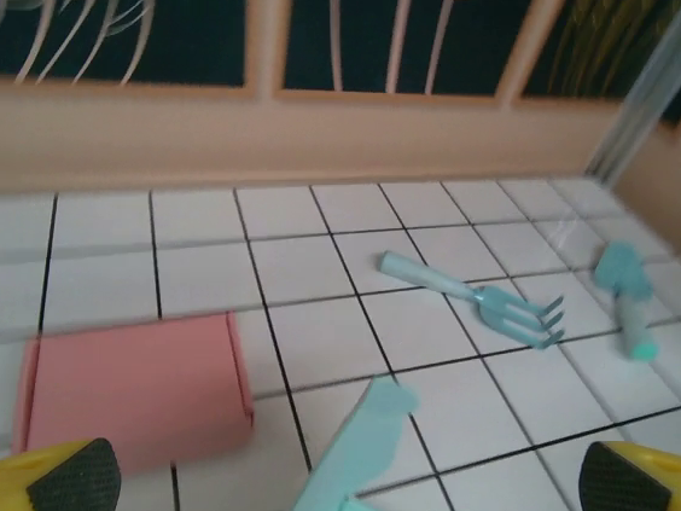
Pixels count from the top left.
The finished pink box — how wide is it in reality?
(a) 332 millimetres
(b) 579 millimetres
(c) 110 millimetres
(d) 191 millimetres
(c)
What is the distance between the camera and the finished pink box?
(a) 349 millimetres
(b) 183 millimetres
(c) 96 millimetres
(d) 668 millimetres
(a)
